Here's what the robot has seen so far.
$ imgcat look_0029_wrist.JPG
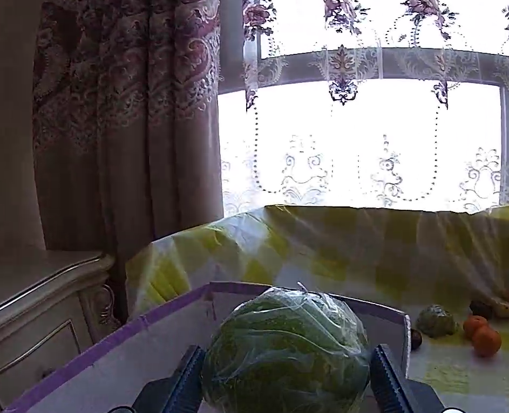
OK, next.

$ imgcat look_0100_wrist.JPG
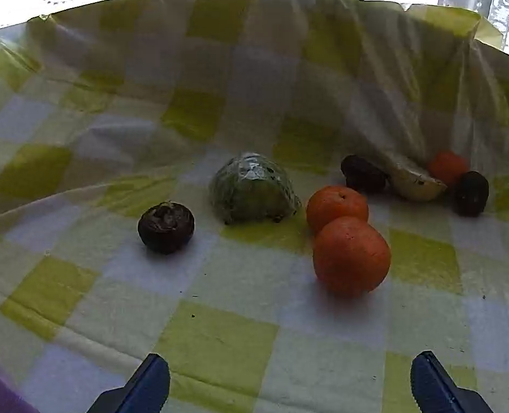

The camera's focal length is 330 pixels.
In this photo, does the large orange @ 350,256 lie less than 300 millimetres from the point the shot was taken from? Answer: yes
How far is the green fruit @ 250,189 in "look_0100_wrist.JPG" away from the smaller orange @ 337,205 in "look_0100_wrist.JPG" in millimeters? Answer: 58 millimetres
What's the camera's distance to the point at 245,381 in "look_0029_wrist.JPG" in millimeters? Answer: 87 millimetres
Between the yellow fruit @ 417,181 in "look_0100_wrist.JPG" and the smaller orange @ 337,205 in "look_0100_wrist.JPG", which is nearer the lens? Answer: the smaller orange
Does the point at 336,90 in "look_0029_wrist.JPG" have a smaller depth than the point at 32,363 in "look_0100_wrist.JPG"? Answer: no
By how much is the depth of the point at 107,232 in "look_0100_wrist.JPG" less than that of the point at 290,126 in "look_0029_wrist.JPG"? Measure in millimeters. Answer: 472 millimetres
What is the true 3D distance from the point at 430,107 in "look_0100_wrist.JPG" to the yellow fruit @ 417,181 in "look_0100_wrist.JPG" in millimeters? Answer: 101 millimetres
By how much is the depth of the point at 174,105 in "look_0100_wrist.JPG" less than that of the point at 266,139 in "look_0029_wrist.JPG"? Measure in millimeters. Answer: 392 millimetres
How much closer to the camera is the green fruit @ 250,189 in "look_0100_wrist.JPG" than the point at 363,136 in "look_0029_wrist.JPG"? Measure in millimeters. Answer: 412 millimetres
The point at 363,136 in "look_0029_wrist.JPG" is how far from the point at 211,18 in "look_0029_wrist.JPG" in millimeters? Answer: 382 millimetres
